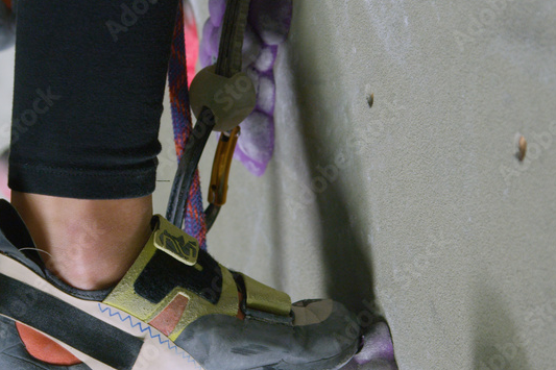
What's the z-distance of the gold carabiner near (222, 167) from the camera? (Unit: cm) 81.4
